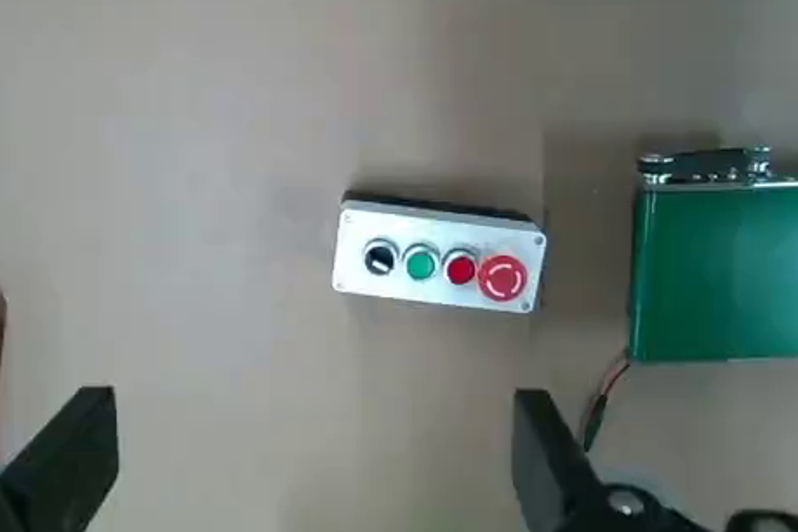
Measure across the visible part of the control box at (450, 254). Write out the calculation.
Physical size ≈ 16.9 cm
Edges: (338, 241), (541, 266)
Size in pixels = √((541 - 338)² + (266 - 241)²) = 205 px
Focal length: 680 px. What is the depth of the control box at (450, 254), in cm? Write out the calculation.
Distance from the camera = focal length × physical size / size in pixels = 680 × 16.9 / 205 = 56.1 cm
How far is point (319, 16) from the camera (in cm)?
58.0
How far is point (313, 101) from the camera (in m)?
0.60
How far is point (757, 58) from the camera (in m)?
0.59
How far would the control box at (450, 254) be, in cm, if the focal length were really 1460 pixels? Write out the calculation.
Distance from the camera = focal length × physical size / size in pixels = 1460 × 16.9 / 205 = 120.4 cm
